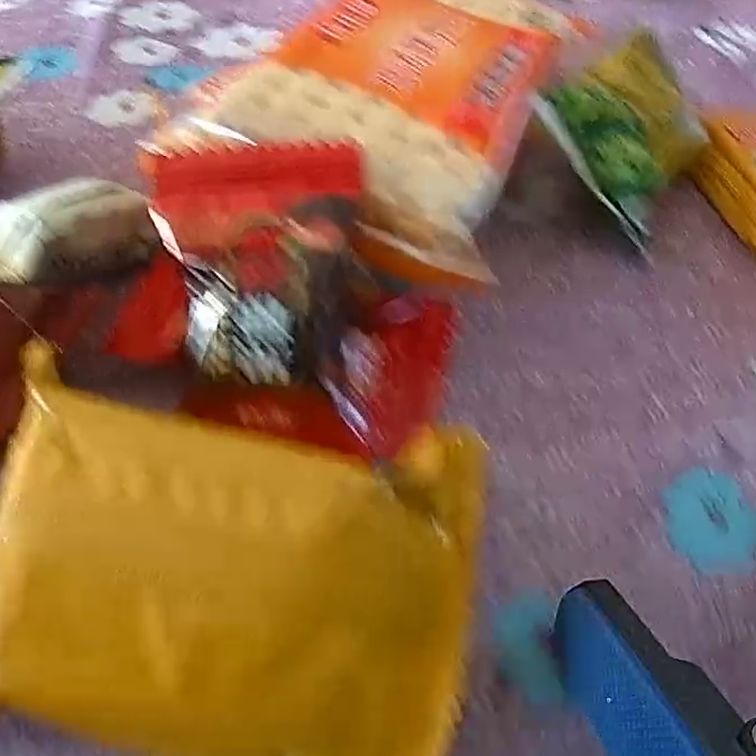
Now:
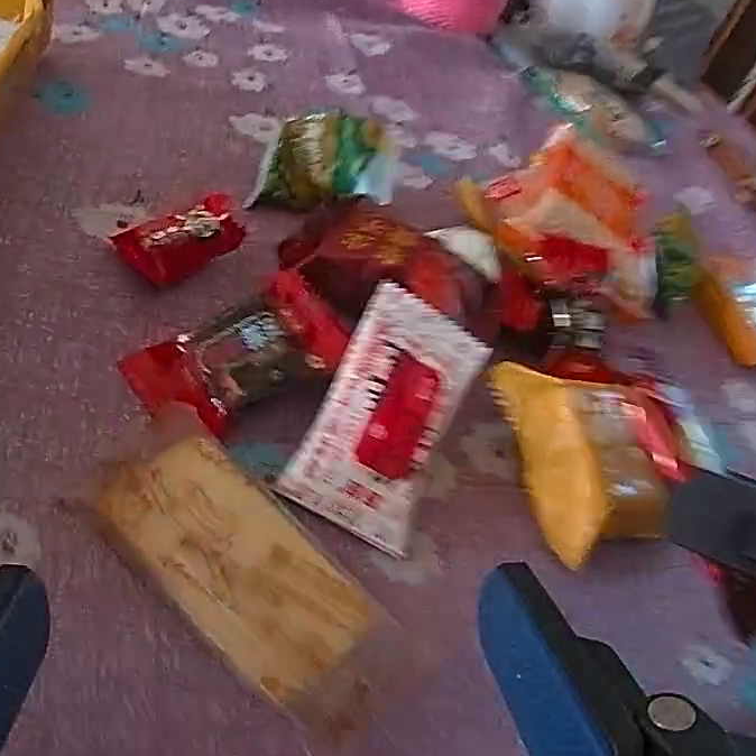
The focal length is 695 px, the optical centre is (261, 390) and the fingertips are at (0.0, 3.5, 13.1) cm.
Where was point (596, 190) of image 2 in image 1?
[399, 43]
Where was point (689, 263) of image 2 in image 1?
[638, 136]
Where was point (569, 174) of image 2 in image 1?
[336, 29]
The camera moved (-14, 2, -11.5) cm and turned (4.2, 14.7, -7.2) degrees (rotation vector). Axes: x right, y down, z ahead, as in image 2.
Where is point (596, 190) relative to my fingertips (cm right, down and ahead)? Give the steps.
In image 1: (399, 43)
Lens distortion: too large to triangulate
Depth by eye ≈ 26.7 cm
Right of the camera ≈ 14.5 cm
Down from the camera ≈ -8.7 cm
From the fingertips = (right, down, depth) − fingertips = (14.5, -8.7, 26.7) − (0.0, 3.5, 13.1) = (14.5, -12.2, 13.6) cm
Between the fingers? no
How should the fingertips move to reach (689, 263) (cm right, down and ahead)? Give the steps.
In image 1: (638, 136)
Lens distortion: too large to triangulate
Depth by eye ≈ 27.2 cm
Right of the camera ≈ 19.7 cm
Down from the camera ≈ -5.9 cm
From the fingertips = (right, down, depth) − fingertips = (19.7, -5.9, 27.2) − (0.0, 3.5, 13.1) = (19.7, -9.4, 14.1) cm
Between the fingers? no
